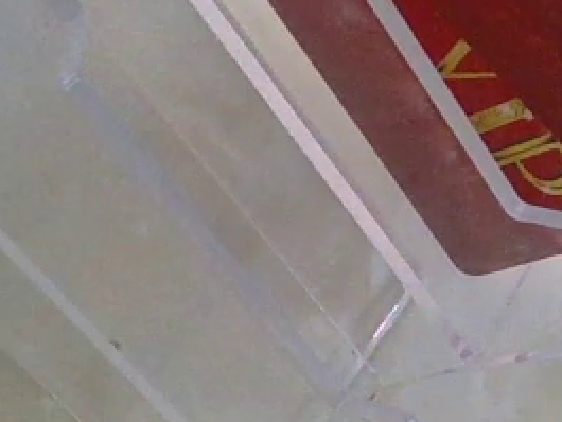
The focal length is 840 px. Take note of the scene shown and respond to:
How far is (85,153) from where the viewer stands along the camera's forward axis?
0.130 meters

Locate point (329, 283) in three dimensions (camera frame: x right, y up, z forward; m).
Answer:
(0.009, -0.013, 0.153)

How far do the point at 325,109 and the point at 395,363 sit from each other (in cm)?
5.1

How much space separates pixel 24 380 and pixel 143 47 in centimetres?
5.3

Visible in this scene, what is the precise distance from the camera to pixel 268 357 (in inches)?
5.74

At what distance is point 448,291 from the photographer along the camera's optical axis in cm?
16.9

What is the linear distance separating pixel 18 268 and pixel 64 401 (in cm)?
2.1

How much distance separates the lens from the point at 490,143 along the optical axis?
0.353ft

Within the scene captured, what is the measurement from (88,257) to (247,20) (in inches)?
1.93

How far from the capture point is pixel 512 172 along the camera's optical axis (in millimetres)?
109

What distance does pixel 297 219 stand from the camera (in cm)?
15.0

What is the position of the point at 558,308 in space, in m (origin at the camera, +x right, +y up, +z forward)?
(0.064, -0.022, 0.187)

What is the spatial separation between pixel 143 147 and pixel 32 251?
0.023 metres

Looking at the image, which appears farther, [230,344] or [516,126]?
[230,344]

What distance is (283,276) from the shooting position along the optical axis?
14.8cm

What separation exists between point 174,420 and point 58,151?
0.046 m

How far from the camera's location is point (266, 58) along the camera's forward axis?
14.7 cm

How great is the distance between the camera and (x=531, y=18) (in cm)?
9.3

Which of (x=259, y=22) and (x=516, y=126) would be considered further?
(x=259, y=22)

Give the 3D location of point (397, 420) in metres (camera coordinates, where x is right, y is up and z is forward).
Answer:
(0.023, -0.040, 0.161)
